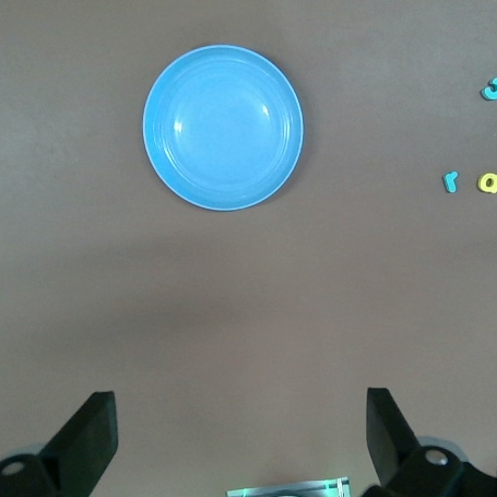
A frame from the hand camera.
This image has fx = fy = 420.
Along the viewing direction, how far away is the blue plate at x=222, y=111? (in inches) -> ~20.9 in
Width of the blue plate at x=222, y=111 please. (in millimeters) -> ~196 mm
